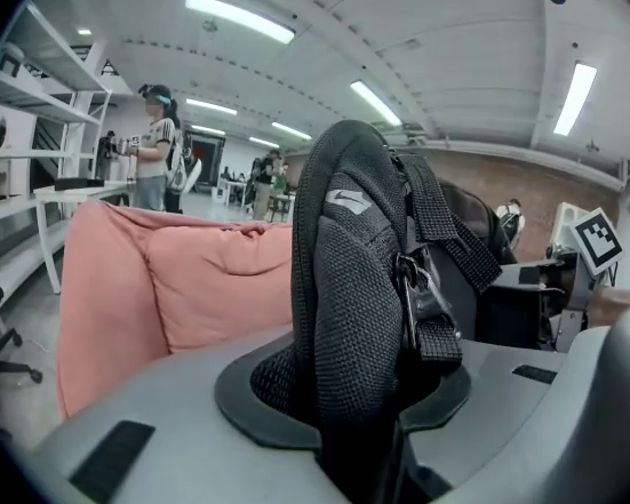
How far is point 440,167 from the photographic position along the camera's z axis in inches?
111.63

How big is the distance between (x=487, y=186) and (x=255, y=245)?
13.124 feet

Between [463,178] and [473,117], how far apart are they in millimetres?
1236

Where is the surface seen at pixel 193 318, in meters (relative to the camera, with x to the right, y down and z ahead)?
(-0.184, 0.101, 0.232)

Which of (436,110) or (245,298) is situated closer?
(245,298)

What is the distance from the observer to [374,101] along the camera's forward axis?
77.79 inches

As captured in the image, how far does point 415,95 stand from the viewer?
1852 millimetres

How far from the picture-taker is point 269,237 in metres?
0.379

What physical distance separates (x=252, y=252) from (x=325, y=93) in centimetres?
386.4

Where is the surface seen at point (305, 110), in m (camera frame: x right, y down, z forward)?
(-0.323, -3.492, 3.506)

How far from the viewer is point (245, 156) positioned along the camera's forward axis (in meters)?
5.285

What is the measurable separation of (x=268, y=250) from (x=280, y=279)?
0.065 m

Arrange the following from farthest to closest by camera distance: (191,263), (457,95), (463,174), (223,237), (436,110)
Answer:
1. (463,174)
2. (436,110)
3. (457,95)
4. (223,237)
5. (191,263)

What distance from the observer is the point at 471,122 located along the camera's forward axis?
5.930 feet

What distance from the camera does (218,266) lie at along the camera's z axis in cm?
28.6

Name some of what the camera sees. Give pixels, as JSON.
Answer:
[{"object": "pink seat", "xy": [162, 290]}, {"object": "black mesh shoulder strap", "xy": [347, 324]}]

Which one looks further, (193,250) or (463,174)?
(463,174)

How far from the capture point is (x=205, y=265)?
271 millimetres
